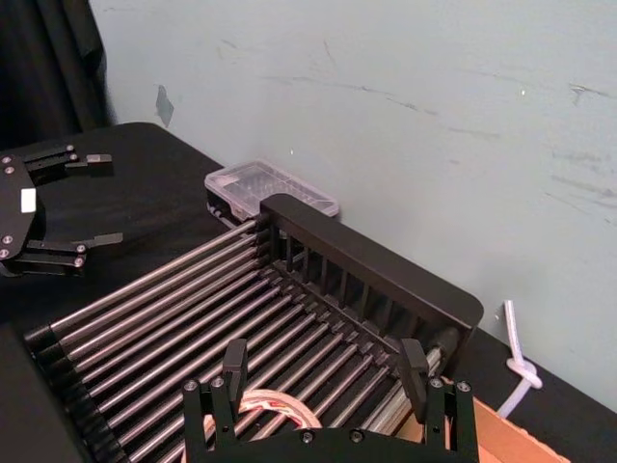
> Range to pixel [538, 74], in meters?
0.250 m
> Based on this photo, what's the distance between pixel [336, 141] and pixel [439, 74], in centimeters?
13.5 cm
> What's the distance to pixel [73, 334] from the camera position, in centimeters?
26.3 cm
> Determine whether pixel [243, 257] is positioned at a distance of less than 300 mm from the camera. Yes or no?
no
